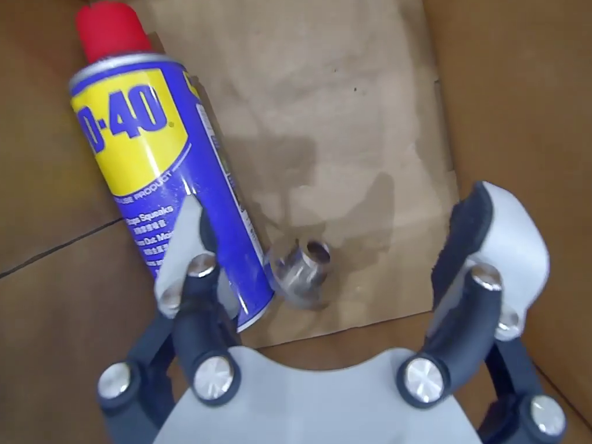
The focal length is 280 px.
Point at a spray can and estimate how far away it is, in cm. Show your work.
Location: (137, 107)
Opposite edges: (111, 192), (218, 142)
Span in the image = sqrt((218 - 111)^2 + (192 - 142)^2) = 118 px
Actual span ≈ 6.0 cm
Distance from the camera = focal length * actual span / span in the image = 280 * 6.0 / 118 = 14.2 cm
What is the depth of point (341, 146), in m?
0.198
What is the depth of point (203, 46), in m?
0.182
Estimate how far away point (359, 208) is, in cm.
20.8
